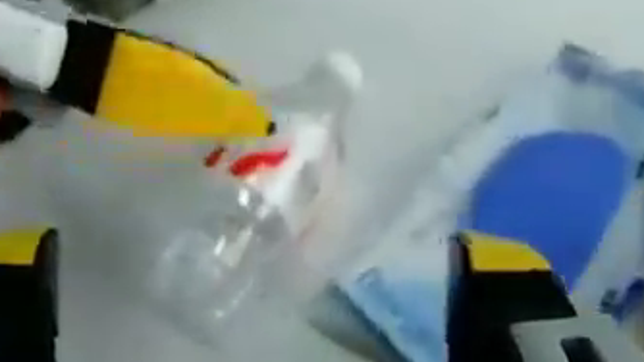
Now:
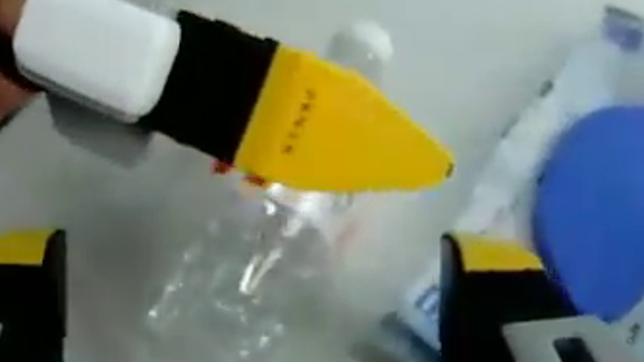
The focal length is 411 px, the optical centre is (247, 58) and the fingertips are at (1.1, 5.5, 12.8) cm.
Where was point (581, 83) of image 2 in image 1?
[526, 110]
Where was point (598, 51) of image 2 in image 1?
[548, 82]
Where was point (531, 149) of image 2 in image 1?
[471, 165]
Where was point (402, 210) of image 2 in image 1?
[355, 208]
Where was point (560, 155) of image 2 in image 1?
[498, 171]
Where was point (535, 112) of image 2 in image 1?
[476, 134]
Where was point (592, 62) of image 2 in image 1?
[540, 92]
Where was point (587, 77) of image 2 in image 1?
[532, 106]
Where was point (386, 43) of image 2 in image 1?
[356, 72]
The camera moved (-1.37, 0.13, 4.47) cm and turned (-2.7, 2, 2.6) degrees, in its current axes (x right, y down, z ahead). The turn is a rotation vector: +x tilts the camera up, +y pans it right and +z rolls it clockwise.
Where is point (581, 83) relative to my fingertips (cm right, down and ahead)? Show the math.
In image 1: (526, 110)
Lens distortion: too large to triangulate
Depth ≈ 15.3 cm
Right of the camera ≈ 16.6 cm
Down from the camera ≈ 1.2 cm
Offset = (right, down, depth) - fingertips = (16.6, 1.2, 15.3) - (1.1, 5.5, 12.8) = (15.5, -4.3, 2.5) cm
If I closed now, would that point be between the fingertips? no
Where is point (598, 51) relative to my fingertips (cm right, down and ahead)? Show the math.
In image 1: (548, 82)
Lens distortion: too large to triangulate
Depth ≈ 15.9 cm
Right of the camera ≈ 18.8 cm
Down from the camera ≈ -0.4 cm
Offset = (right, down, depth) - fingertips = (18.8, -0.4, 15.9) - (1.1, 5.5, 12.8) = (17.7, -5.9, 3.1) cm
If I closed now, would that point be between the fingertips? no
